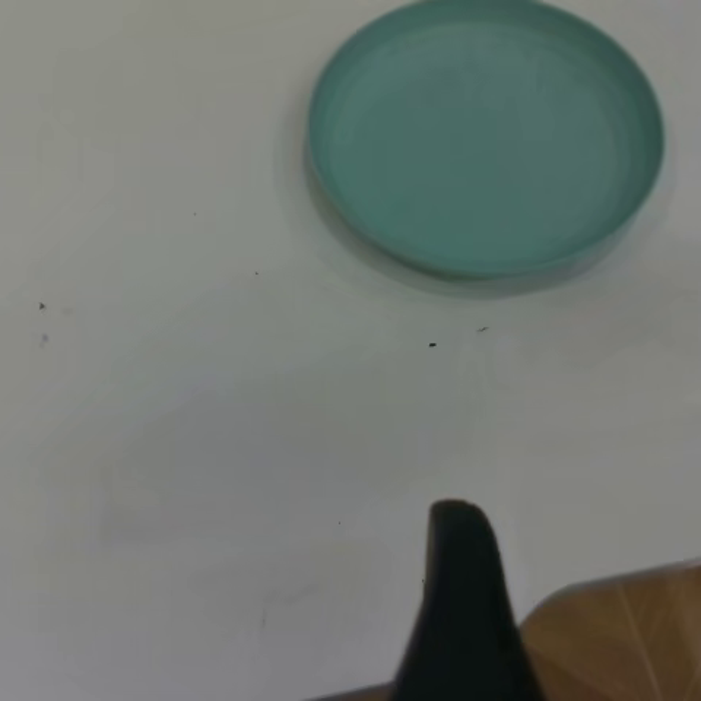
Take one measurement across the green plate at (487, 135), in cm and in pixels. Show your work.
Actual size ≈ 19.9 cm
Opposite edges: (308, 138), (662, 138)
Size in the image = 662 − 308 = 354 px
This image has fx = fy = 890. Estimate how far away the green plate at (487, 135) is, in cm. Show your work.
Distance from the camera = focal length × actual size / size in the image = 890 × 19.9 / 354 = 50.0 cm
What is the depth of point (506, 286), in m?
0.49
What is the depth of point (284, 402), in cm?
46.2
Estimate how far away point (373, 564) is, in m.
0.42
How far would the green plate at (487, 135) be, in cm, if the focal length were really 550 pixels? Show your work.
Distance from the camera = focal length × actual size / size in the image = 550 × 19.9 / 354 = 30.9 cm
